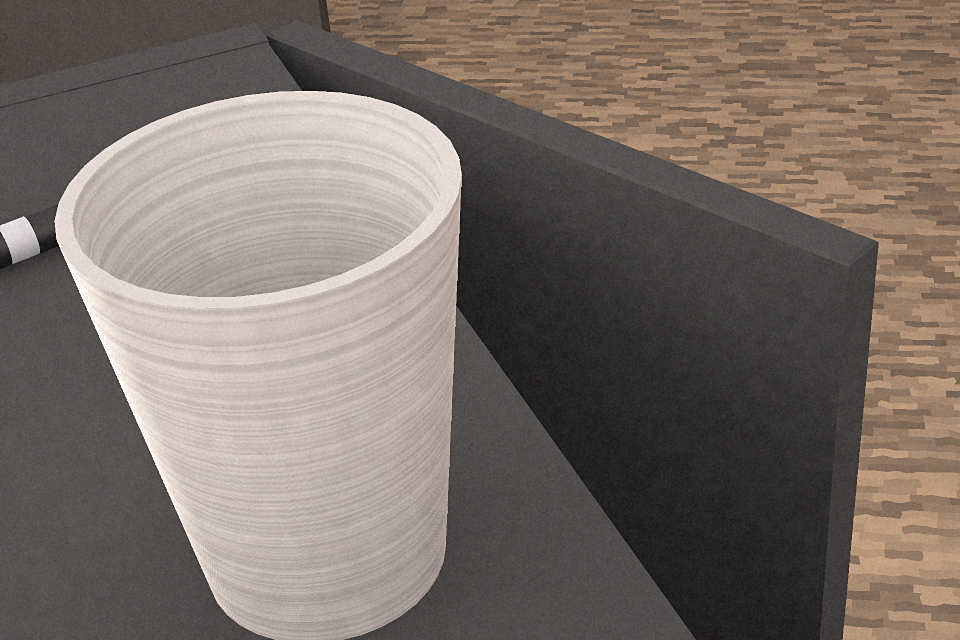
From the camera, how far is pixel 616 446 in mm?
504

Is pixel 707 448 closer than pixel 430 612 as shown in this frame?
No

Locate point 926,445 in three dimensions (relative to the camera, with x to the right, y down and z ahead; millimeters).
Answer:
(655, 184, 2300)

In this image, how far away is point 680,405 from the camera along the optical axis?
471mm

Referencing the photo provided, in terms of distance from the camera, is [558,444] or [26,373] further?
[558,444]

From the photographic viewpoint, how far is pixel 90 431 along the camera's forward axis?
14.38 inches

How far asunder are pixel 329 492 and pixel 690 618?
0.271 meters

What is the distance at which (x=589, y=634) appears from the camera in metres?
0.304

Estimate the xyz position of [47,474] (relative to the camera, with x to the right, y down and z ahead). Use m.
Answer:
(-0.098, 0.035, 0.354)

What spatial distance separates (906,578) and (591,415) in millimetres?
1704

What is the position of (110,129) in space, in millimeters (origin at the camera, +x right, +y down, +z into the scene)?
(-114, -59, 483)

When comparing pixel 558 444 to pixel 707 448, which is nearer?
pixel 707 448

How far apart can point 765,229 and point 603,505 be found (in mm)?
146

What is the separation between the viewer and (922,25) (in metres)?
3.367

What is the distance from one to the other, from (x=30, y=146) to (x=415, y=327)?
0.252 metres

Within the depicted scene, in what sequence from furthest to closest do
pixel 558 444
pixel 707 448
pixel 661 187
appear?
pixel 558 444 → pixel 707 448 → pixel 661 187

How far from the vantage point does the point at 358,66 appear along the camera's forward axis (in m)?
0.504

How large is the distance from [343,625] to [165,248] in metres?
0.081

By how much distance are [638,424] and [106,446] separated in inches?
7.38

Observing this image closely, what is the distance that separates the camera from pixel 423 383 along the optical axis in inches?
10.93

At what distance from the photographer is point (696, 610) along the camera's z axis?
51.7cm

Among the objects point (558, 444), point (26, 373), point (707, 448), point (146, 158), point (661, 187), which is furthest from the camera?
point (558, 444)

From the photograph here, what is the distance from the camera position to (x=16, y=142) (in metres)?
0.480
